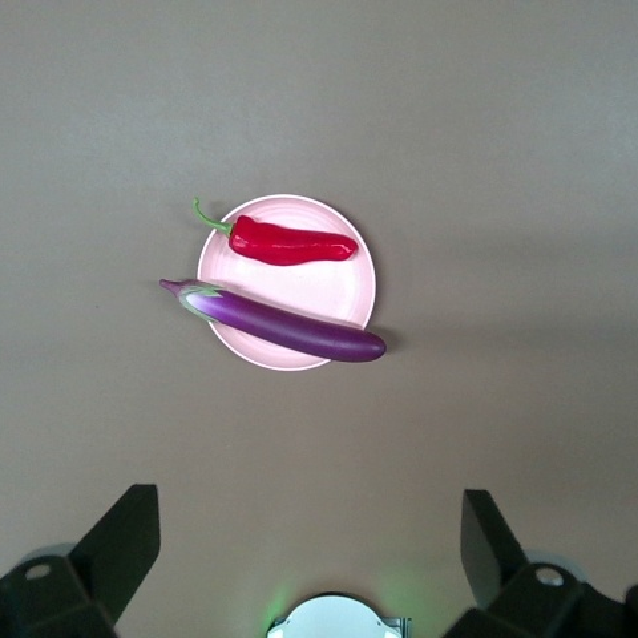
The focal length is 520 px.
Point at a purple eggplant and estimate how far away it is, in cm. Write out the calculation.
Position in the image: (326, 339)
Edge pixels: (170, 291), (380, 355)
Apparent span = sqrt((380 - 170)**2 + (355 - 291)**2) = 220 px
Physical span ~ 23.3 cm
Depth = focal length * physical span / apparent span = 520 * 23.3 / 220 = 55.1 cm
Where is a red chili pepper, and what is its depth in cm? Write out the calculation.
Position in the image: (275, 245)
Edge pixels: (208, 225), (344, 258)
Apparent span = sqrt((344 - 208)**2 + (258 - 225)**2) = 140 px
Physical span ~ 14.7 cm
Depth = focal length * physical span / apparent span = 520 * 14.7 / 140 = 54.6 cm
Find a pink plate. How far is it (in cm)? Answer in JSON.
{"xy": [334, 291], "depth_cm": 58.8}
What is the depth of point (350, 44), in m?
0.528
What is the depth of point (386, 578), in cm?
69.1
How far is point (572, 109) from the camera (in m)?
0.536
